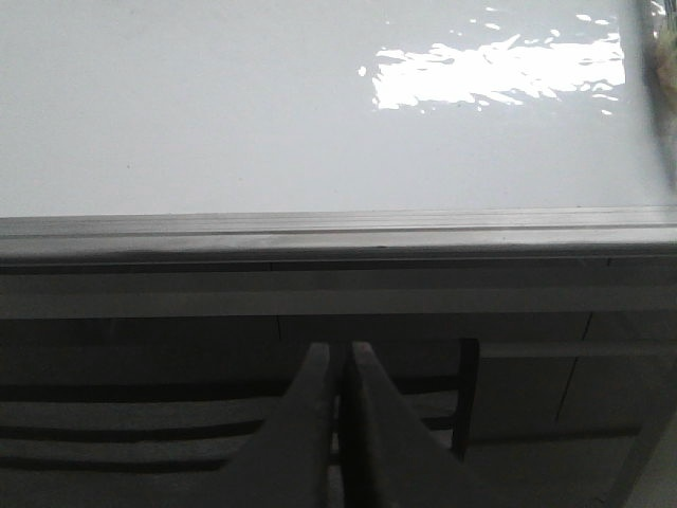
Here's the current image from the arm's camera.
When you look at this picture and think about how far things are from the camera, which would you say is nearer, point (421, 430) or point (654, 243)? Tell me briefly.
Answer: Point (421, 430), it seems.
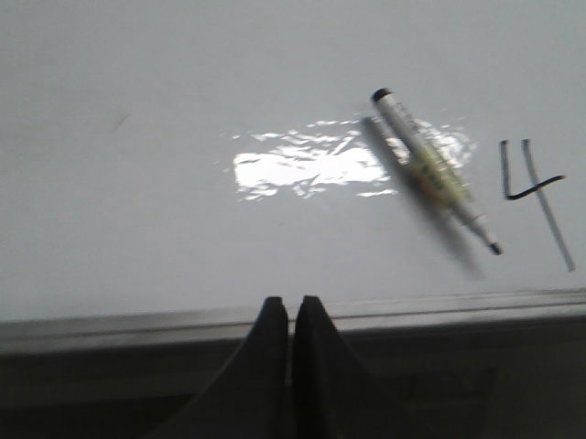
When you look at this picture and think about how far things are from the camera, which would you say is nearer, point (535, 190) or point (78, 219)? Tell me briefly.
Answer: Point (78, 219), it seems.
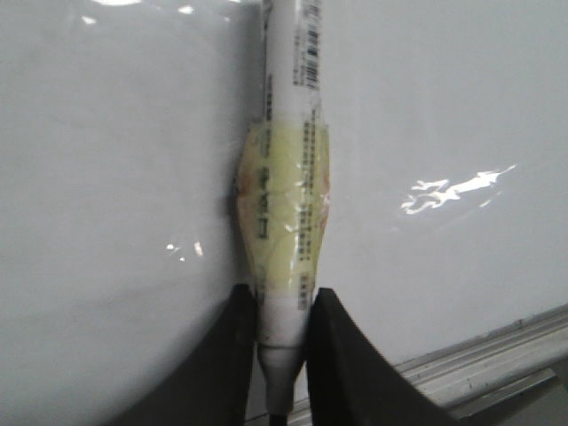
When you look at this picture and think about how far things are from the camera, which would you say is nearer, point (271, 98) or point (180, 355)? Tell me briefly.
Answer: Point (271, 98), it seems.
